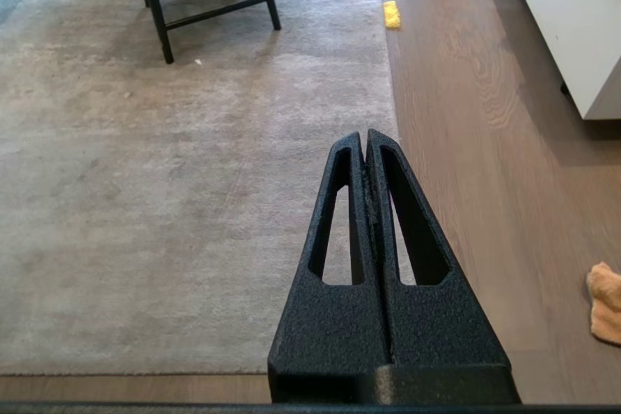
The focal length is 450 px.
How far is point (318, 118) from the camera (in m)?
1.35
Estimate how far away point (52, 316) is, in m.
1.01
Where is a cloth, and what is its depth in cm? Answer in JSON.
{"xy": [611, 304], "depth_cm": 94.4}
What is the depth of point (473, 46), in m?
1.53
